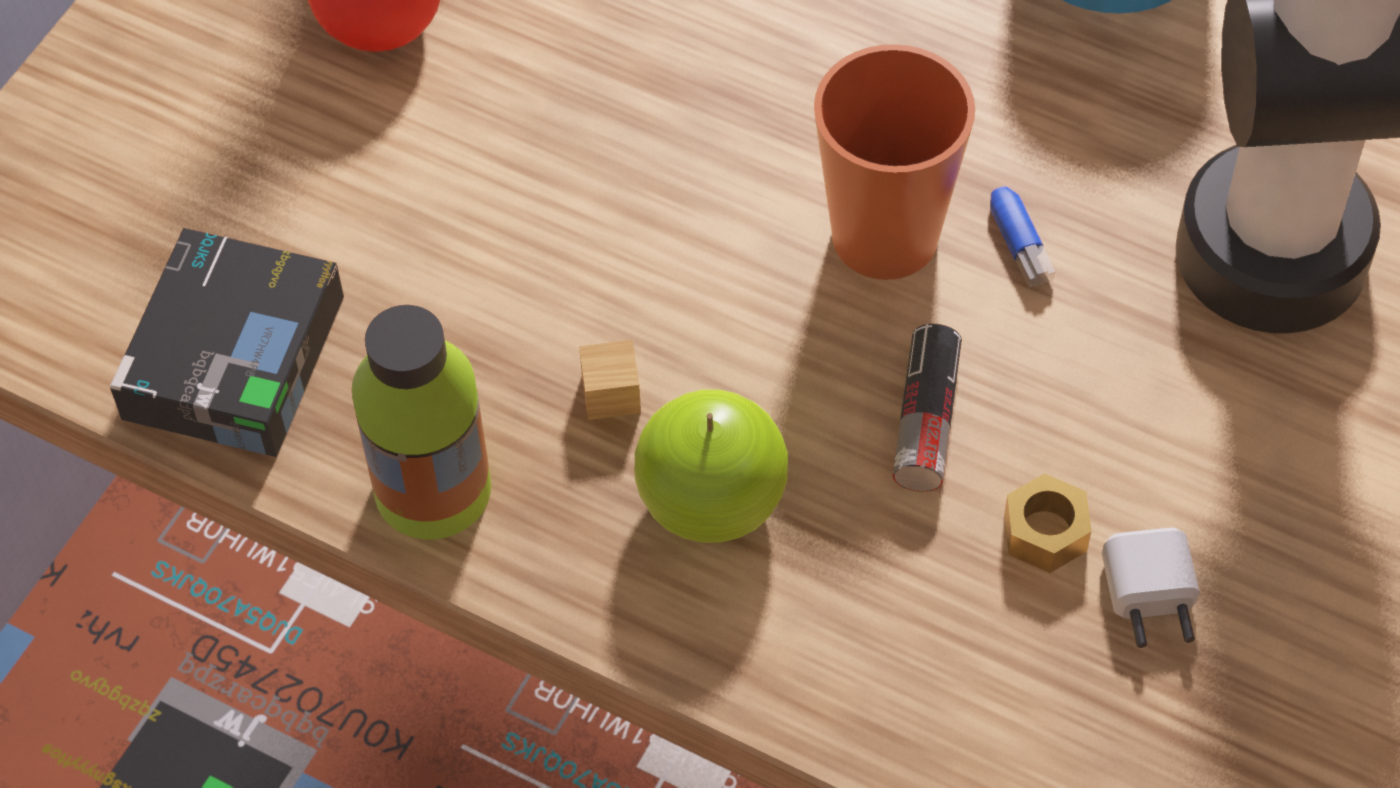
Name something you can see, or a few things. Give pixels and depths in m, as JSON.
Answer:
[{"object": "nut", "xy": [1055, 502], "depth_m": 1.135}, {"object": "plug", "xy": [1021, 236], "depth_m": 1.202}]

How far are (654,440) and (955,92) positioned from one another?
194 millimetres

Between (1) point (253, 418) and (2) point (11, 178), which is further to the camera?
(2) point (11, 178)

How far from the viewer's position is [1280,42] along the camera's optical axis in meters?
1.063

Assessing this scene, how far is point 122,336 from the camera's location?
1.195 meters

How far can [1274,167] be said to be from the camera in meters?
1.121

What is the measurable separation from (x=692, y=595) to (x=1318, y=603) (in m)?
0.251

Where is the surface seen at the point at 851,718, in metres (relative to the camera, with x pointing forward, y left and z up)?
(1.095, -0.059, -0.127)

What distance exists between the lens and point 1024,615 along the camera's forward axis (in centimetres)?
111.7

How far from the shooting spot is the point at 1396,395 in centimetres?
117.0

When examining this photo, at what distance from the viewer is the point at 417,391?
41.82 inches

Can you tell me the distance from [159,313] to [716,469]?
0.252 metres

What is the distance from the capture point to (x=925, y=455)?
113.3 centimetres

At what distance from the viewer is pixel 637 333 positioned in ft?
3.910

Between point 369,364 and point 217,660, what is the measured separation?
105.8cm

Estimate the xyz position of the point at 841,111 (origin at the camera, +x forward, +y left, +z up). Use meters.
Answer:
(1.171, -0.059, 0.118)

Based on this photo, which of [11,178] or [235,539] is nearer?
[11,178]

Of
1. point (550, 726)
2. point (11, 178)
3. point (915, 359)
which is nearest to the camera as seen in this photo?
point (915, 359)
